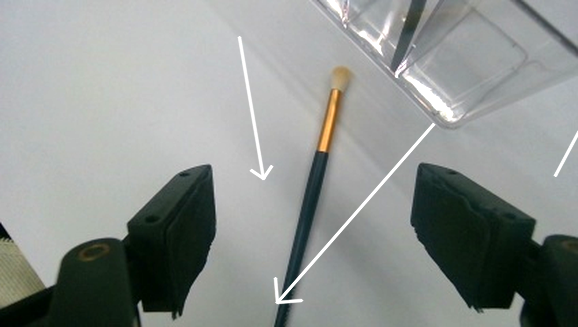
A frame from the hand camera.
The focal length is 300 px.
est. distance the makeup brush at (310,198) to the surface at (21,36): 219 millimetres
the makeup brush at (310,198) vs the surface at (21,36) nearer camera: The makeup brush at (310,198)
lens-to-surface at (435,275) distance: 154 millimetres
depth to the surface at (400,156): 160 millimetres
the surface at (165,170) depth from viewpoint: 177 millimetres
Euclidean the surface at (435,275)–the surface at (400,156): 65 millimetres
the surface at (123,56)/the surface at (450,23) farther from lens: The surface at (123,56)
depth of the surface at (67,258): 61 millimetres
